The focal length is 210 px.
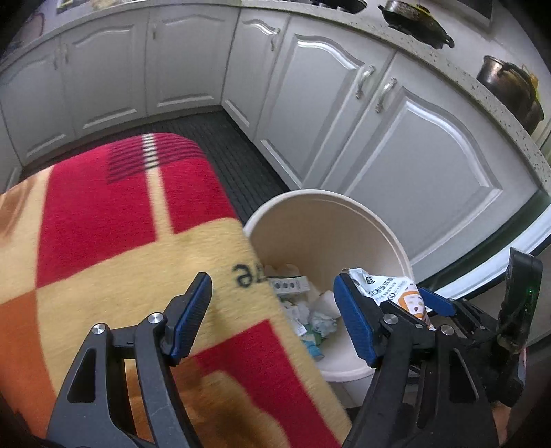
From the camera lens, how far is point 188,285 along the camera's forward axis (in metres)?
0.13

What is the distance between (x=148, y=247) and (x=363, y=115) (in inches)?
22.25

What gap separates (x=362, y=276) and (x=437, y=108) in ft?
1.35

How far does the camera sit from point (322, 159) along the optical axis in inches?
26.06

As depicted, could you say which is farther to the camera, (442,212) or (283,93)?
(283,93)

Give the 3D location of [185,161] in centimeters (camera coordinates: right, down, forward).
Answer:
(-8.5, -6.2, 18.8)

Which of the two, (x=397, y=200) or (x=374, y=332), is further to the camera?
(x=397, y=200)

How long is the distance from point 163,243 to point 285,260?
33.6cm

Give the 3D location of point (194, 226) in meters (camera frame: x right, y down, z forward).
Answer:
(-0.059, 0.000, 0.153)

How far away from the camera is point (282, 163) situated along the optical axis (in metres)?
0.85

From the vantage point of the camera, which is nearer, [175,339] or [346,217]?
[175,339]

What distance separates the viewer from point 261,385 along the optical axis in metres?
0.10

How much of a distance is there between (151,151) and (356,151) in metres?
0.52

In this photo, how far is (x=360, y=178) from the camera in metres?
0.56

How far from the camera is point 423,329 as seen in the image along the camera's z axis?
6.6 cm

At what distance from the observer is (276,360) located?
0.12 metres

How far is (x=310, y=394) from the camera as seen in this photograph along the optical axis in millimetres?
107

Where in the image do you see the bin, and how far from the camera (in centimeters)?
(389, 238), 30.7 centimeters
